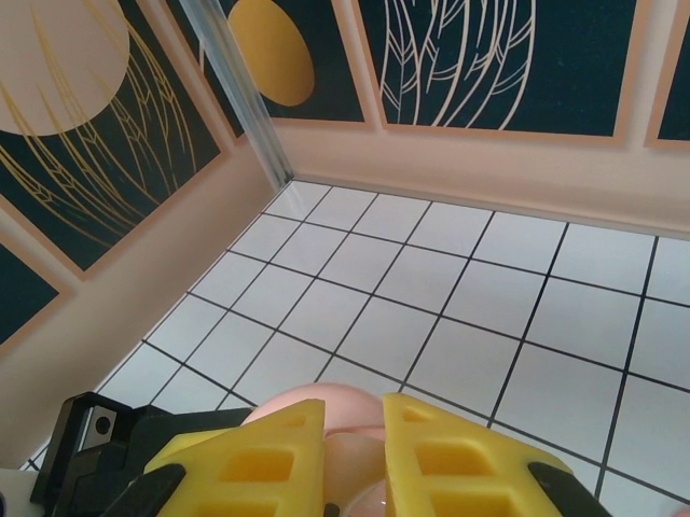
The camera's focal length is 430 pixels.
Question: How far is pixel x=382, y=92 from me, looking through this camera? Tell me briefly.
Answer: It's 626 mm away.

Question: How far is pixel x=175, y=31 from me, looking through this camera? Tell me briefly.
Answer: It's 658 mm away.

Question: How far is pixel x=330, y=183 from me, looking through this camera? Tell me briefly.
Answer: It's 803 mm away.

